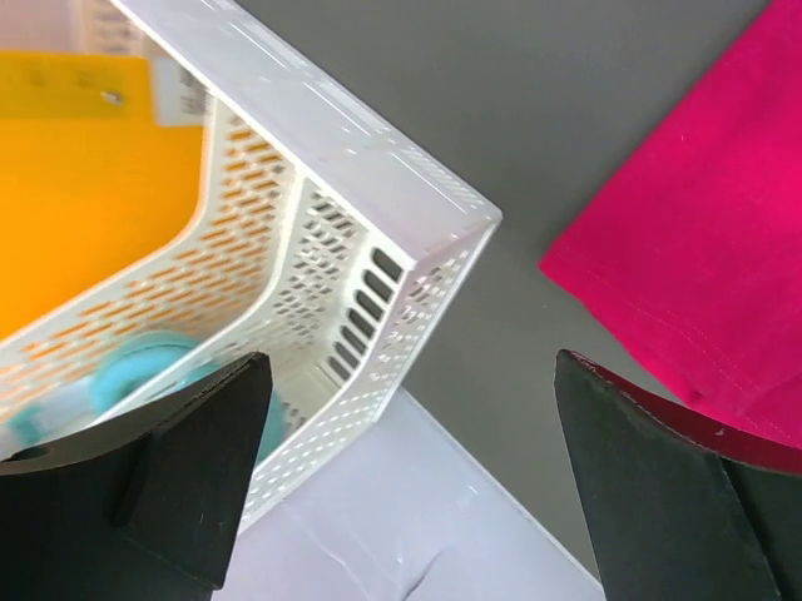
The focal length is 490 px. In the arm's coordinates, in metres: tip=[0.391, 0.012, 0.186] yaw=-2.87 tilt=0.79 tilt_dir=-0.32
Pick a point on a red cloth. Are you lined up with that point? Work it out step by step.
Red cloth: pixel (681, 257)
Spot straight below the gripper: (604, 236)
Gap right in the picture ≈ 0.037 m
Gap up in the picture ≈ -0.003 m
Picture right, in the arm's axes = (cos(yaw), sin(yaw)) = (cos(-2.87), sin(-2.87)) = (-0.963, -0.268)
Picture up, in the arm's axes = (-sin(yaw), cos(yaw)) = (0.268, -0.963)
Move = gap right × picture right + gap up × picture up = 0.037 × (-0.963, -0.268) + (-0.003) × (0.268, -0.963) = (-0.036, -0.007) m
Goal = tip + move = (0.391, 0.012) + (-0.036, -0.007) = (0.355, 0.005) m
Length of the move = √((-0.036)² + (-0.007)²) = 0.037 m
Lined up (within 0.02 m)? 0.037 ≥ 0.02, so no
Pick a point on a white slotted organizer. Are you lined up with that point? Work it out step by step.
White slotted organizer: pixel (323, 253)
Spot straight below the gripper: (604, 236)
Gap right in the picture ≈ -0.174 m
Gap up in the picture ≈ -0.038 m
Picture right, in the arm's axes = (cos(yaw), sin(yaw)) = (cos(-2.87), sin(-2.87)) = (-0.963, -0.268)
Picture up, in the arm's axes = (-sin(yaw), cos(yaw)) = (0.268, -0.963)
Move = gap right × picture right + gap up × picture up = -0.174 × (-0.963, -0.268) + (-0.038) × (0.268, -0.963) = (0.157, 0.083) m
Goal = tip + move = (0.391, 0.012) + (0.157, 0.083) = (0.548, 0.095) m
Length of the move = √(0.157² + 0.083²) = 0.178 m
Lined up (within 0.02 m)? 0.178 ≥ 0.02, so no
